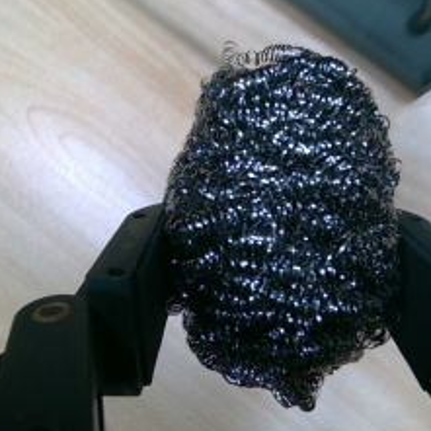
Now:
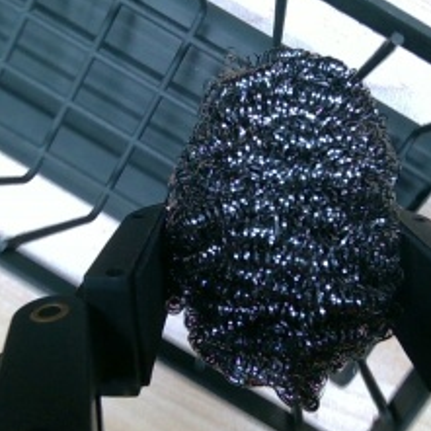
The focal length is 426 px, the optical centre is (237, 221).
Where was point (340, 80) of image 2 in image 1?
on the gripper
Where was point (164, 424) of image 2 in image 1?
hidden
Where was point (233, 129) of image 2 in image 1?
moved
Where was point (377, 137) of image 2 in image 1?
on the gripper
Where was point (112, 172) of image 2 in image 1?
out of view
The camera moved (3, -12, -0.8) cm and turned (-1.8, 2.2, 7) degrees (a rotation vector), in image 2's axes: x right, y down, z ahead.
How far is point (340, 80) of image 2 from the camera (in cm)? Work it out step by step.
Same point in image 1: it moves with the camera, so can't triangulate
Estimated depth ≈ 8.0 cm
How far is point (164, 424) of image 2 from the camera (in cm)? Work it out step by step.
Same point in image 1: hidden, so can't triangulate
Estimated depth ≈ 21.0 cm
